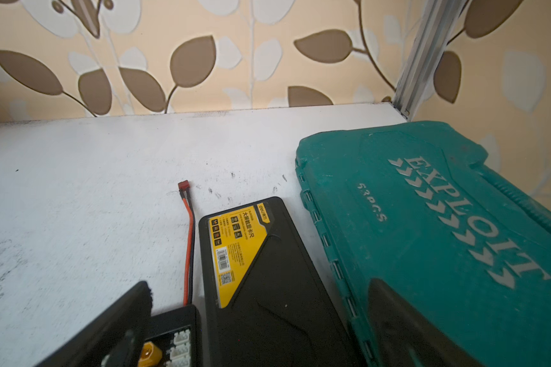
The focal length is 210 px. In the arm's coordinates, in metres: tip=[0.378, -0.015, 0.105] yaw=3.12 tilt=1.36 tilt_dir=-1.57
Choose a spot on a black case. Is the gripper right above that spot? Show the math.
Black case: at (279, 315)
Going straight down, the gripper lands at: (262, 345)
Offset right in the image ≈ 0.011 m
Offset up in the image ≈ 0.015 m
Image right, in the arm's axes = (cos(yaw), sin(yaw)) = (cos(3.12), sin(3.12)) = (-1.000, 0.022)
Image up, in the arm's axes = (-sin(yaw), cos(yaw)) = (-0.022, -1.000)
Move = offset right × image right + offset up × image up = 0.011 × (-1.000, 0.022) + 0.015 × (-0.022, -1.000) = (-0.011, -0.015) m
New position = tip + move = (0.378, -0.015) + (-0.011, -0.015) = (0.367, -0.030) m
Distance to move = √((-0.011)² + (-0.015)²) = 0.019 m
Lined up (within 0.02 m)? 0.019 < 0.02, so yes
